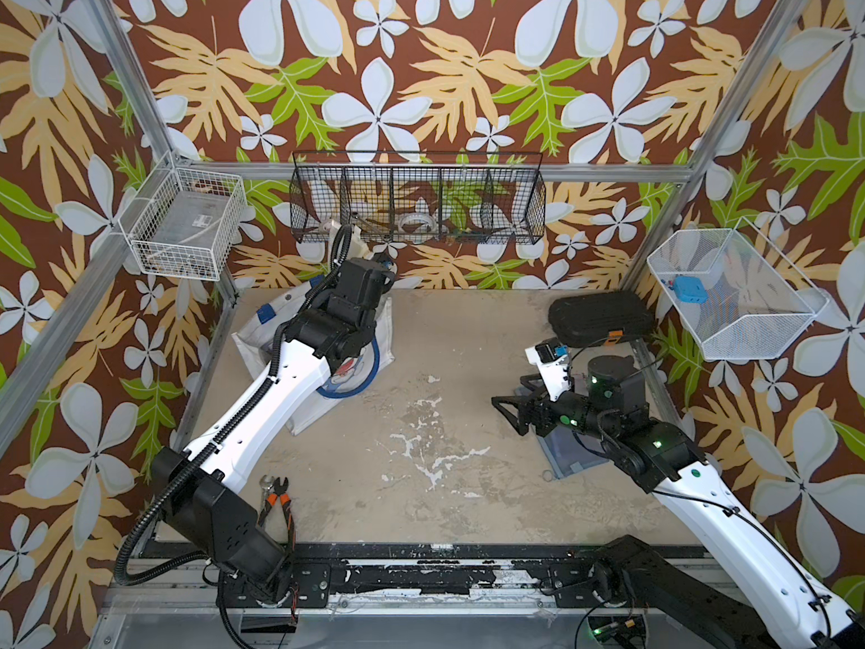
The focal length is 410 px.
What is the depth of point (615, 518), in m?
0.836
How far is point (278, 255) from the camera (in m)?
1.171
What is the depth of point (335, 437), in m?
0.956
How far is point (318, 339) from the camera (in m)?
0.520
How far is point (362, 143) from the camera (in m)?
0.919
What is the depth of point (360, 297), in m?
0.566
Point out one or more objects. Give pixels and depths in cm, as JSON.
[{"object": "black zippered case", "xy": [605, 327], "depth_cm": 107.6}, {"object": "orange handled pliers", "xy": [279, 486], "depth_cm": 87.2}, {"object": "white wire basket", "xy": [187, 218], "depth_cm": 88.1}, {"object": "black wire basket", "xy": [346, 196], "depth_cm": 98.6}, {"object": "blue small object in basket", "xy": [687, 289], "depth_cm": 87.3}]
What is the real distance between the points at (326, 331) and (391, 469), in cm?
48.2
